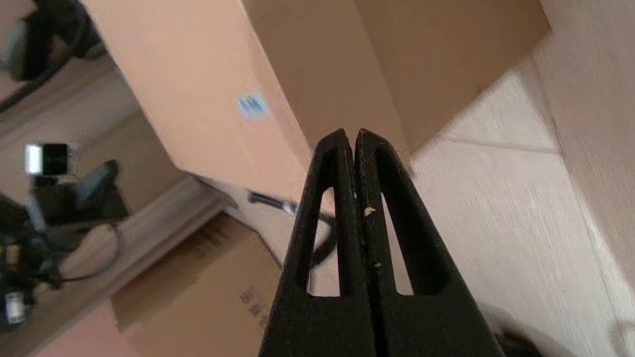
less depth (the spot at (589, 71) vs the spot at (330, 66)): the spot at (330, 66)
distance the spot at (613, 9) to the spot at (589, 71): 1.4 in
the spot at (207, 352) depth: 43.8 in
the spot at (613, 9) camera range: 9.0 in
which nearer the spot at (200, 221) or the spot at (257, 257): the spot at (257, 257)
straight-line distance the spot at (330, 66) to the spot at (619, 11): 5.6 in
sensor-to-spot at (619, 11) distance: 8.9 in
